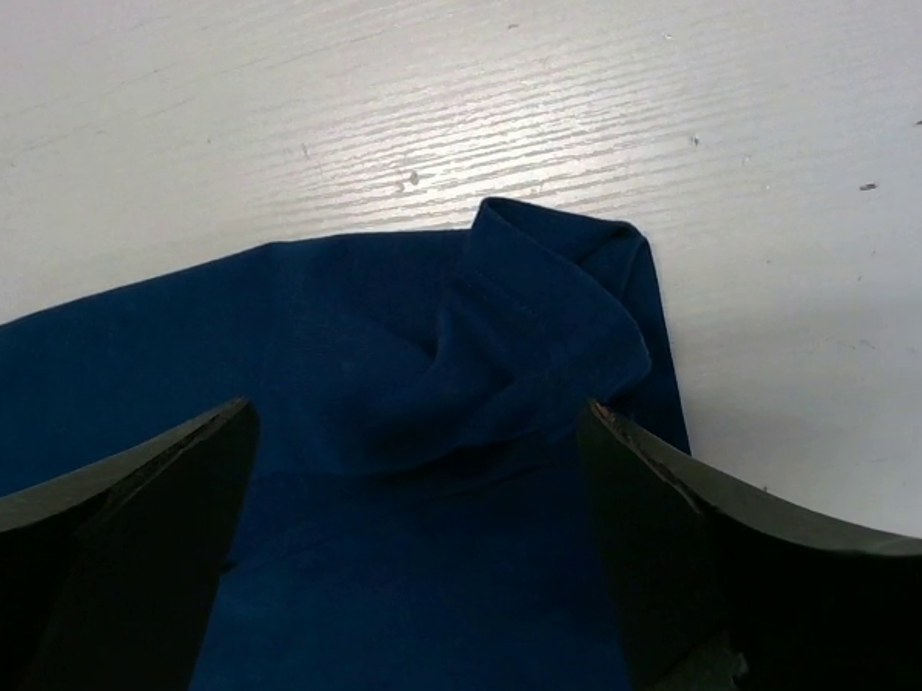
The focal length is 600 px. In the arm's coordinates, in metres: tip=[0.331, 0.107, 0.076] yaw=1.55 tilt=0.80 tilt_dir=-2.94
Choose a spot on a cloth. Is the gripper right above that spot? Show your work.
Cloth: pixel (418, 369)
Spot straight below the gripper: (461, 379)
Gap right in the picture ≈ -0.016 m
Gap up in the picture ≈ 0.003 m
Picture right, in the arm's axes = (cos(yaw), sin(yaw)) = (cos(1.55), sin(1.55)) = (0.021, 1.000)
Picture up, in the arm's axes = (-sin(yaw), cos(yaw)) = (-1.000, 0.021)
Move = gap right × picture right + gap up × picture up = -0.016 × (0.021, 1.000) + 0.003 × (-1.000, 0.021) = (-0.003, -0.016) m
Target = tip + move = (0.331, 0.107) + (-0.003, -0.016) = (0.328, 0.091) m
Length of the move = √((-0.003)² + (-0.016)²) = 0.016 m
Lined up (within 0.02 m)? 0.016 < 0.02, so yes
